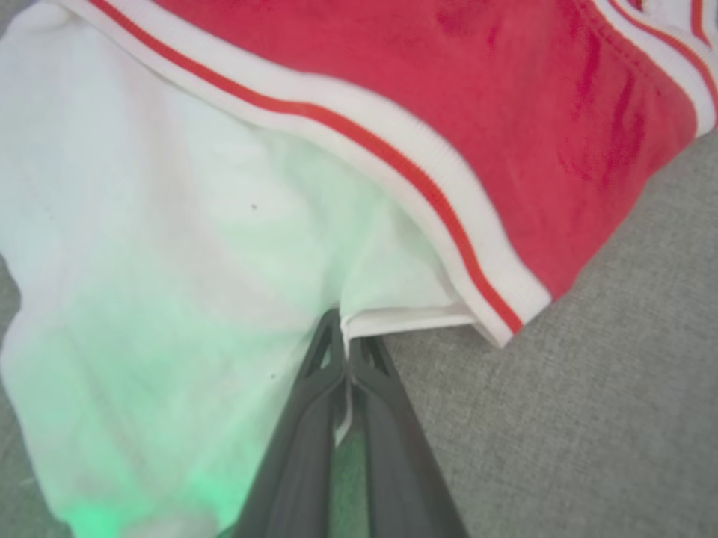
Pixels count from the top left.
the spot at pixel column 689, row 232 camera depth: 10.6 cm
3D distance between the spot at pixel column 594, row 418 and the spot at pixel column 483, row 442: 3.1 cm
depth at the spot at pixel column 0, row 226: 10.5 cm
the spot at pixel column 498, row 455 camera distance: 9.4 cm
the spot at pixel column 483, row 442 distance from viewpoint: 9.4 cm
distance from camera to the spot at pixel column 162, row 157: 10.6 cm
